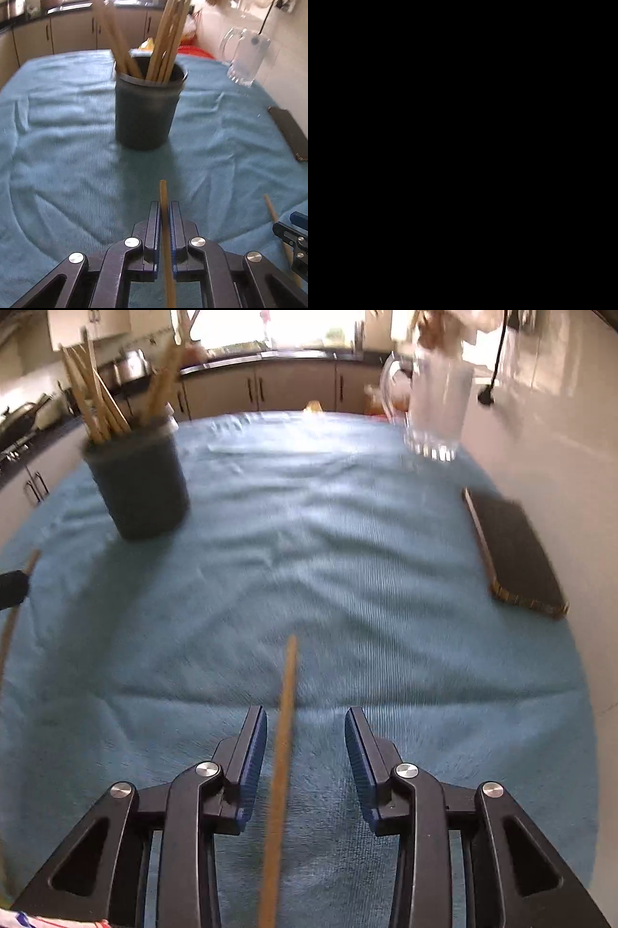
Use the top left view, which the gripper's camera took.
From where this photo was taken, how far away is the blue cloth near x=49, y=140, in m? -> Close to 0.227 m.
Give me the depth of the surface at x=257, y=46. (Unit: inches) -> Estimated at 13.4 in.
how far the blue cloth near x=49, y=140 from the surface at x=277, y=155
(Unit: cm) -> Looks like 37.4 cm.
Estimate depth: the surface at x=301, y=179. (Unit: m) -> About 0.241 m from the camera.
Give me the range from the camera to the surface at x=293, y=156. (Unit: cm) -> I'd say 27.7 cm.
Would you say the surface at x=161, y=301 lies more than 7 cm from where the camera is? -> Yes.
